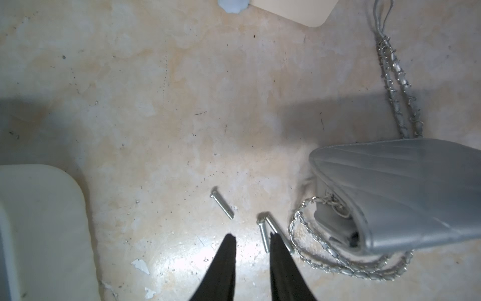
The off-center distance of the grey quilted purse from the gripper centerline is 8.8cm to the right.
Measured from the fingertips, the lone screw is 7.8cm away.
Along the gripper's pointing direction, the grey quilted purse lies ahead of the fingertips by 1.1cm.
